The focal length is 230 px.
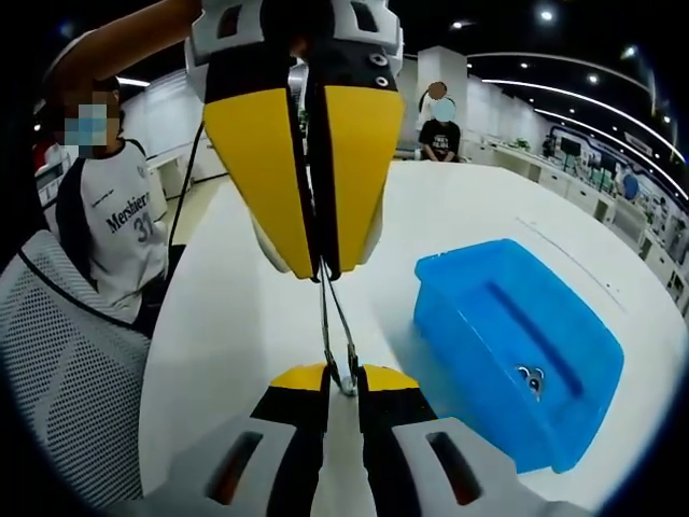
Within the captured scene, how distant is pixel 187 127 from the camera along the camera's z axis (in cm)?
280.5

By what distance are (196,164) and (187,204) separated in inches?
47.01

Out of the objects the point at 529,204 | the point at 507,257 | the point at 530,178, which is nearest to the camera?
the point at 507,257

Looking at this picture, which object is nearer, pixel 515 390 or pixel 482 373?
pixel 515 390

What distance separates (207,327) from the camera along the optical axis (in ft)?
0.54

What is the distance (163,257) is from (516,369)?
0.88 m

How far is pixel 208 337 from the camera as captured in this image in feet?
0.51

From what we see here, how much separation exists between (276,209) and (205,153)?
453.4cm

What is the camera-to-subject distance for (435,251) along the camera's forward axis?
255 millimetres

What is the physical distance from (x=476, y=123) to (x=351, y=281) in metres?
5.21

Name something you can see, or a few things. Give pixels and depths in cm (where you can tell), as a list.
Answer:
- white counter (238, 324): 17.0 cm
- tweezers (336, 324)
- white shirt (120, 231)

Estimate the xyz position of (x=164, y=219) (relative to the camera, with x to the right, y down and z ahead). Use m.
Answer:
(-2.494, -0.602, 2.331)

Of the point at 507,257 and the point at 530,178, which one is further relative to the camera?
the point at 530,178

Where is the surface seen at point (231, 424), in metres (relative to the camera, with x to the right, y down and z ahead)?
(-0.035, 0.050, 0.050)

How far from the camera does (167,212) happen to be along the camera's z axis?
2527 millimetres

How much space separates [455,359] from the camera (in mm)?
122

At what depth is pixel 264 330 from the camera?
6.57 inches

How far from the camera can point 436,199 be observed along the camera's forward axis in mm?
399
